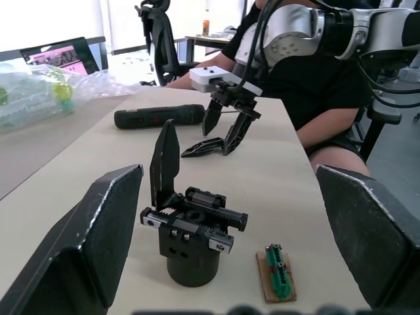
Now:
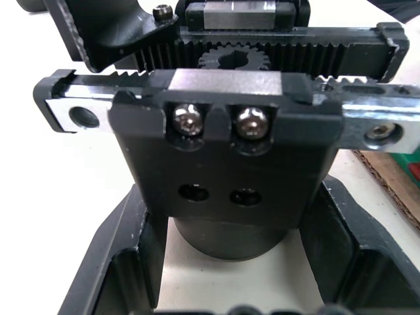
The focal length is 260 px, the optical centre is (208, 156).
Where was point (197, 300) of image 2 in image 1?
[166, 298]
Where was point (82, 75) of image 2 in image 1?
[153, 210]
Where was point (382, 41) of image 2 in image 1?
[239, 220]
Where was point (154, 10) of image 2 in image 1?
[177, 196]
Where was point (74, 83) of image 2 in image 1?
[150, 212]
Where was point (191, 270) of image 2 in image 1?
[167, 287]
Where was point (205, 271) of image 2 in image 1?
[173, 288]
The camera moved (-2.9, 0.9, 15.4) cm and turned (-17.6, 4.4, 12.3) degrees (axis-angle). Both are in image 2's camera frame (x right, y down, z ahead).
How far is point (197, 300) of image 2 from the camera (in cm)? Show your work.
In image 1: (166, 298)
Lens distortion: small
Without the rotation = (166, 298) rotated by (17.6, -4.4, -12.3) degrees = (171, 215)
Disparity in y = 215 - 300 = -85 px
Pixels from centre = 215 - 156 = 59 px
Depth = (focal length × move down - pixels from centre × move ahead) / disparity = (260 × 0.9 - 59 × 15.4) / (-85) = (234 - 908.6) / (-85) = -674.6 / (-85) = 7.9 cm
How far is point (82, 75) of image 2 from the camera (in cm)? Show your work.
In image 1: (153, 210)
Lens distortion: small
Without the rotation = (153, 210) rotated by (17.6, -4.4, -12.3) degrees = (138, 143)
Disparity in y = 143 - 75 = 68 px
Pixels from centre = 143 - 156 = -13 px
Depth = (focal length × move down - pixels from centre × move ahead) / disparity = (260 × 0.9 - (-13) × 15.4) / 68 = (234 - (-200.2)) / 68 = 434.2 / 68 = 6.4 cm
